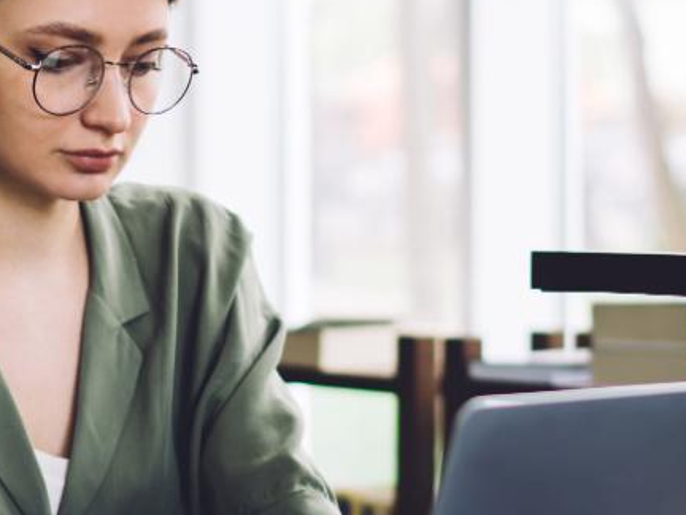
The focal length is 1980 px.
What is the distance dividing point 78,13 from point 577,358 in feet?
4.27

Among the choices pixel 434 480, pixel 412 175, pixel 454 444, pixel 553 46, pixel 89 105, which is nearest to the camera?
pixel 454 444

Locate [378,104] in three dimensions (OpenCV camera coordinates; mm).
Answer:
(93, -397, 5164)

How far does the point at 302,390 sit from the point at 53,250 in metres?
2.34

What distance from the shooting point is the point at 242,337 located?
6.22ft

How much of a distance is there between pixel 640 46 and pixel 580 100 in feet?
3.55

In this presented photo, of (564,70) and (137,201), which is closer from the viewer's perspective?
(137,201)

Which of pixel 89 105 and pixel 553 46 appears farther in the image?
pixel 553 46

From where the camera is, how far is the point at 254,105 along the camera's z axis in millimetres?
4117

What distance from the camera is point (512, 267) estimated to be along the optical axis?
352cm

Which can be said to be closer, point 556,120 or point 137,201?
point 137,201

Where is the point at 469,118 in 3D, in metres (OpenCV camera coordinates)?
(0.22, -0.25, 3.53)

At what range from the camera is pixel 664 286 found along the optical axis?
1339 mm

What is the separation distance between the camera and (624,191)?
478 cm

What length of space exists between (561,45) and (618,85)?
3.75 feet

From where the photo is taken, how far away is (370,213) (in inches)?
207

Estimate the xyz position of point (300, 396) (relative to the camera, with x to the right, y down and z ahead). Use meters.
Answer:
(-0.09, 0.29, 4.15)

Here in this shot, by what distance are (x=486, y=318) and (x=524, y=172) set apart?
0.88 ft

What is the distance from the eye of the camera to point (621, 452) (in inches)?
39.9

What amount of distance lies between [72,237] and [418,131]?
3205 millimetres

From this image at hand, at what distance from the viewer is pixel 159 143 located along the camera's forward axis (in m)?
4.11

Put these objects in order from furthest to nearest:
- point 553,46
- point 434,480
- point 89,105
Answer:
point 553,46, point 434,480, point 89,105

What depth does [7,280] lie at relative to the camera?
5.89 ft
